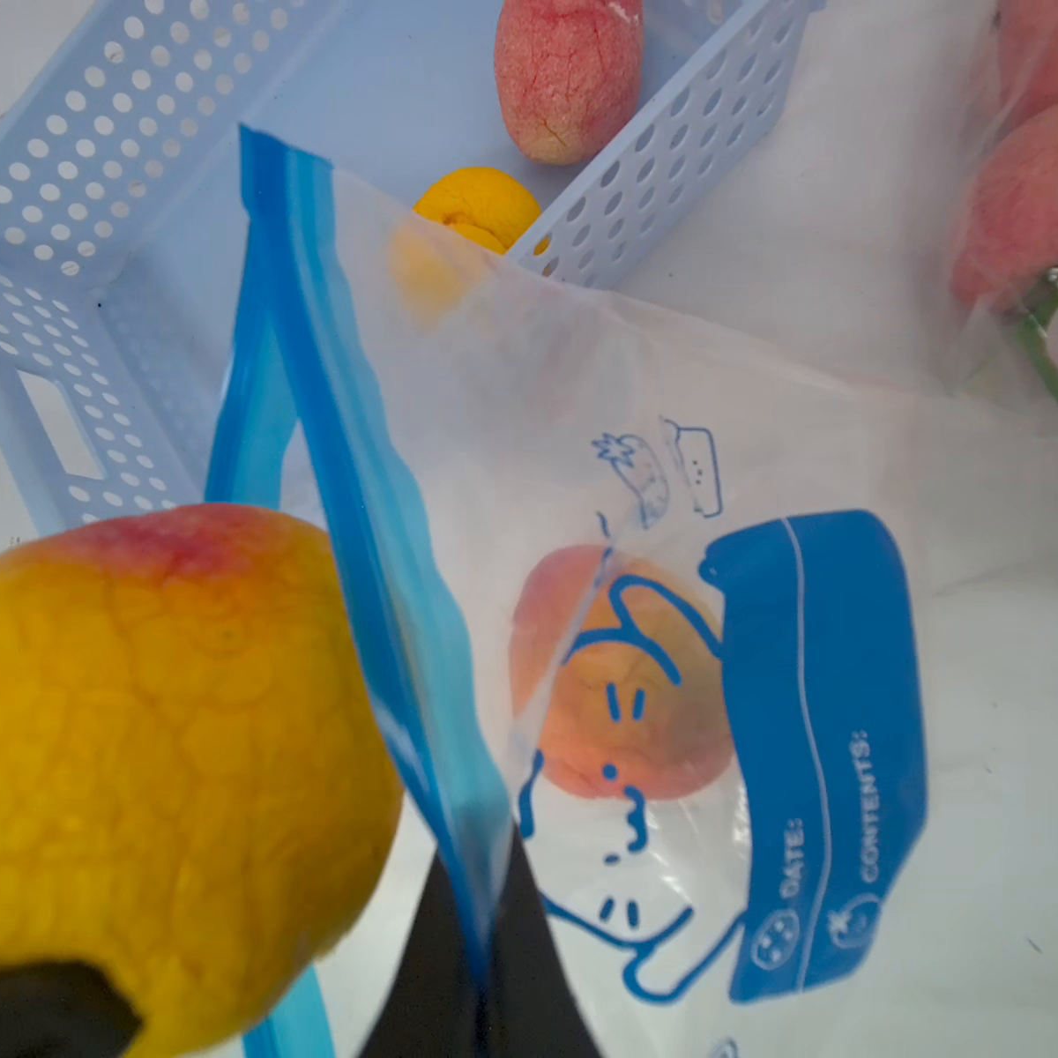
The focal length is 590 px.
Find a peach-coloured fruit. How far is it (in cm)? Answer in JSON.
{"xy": [568, 46], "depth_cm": 22.0}
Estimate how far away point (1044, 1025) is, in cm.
17.6
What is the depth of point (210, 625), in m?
0.07
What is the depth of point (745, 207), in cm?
24.0
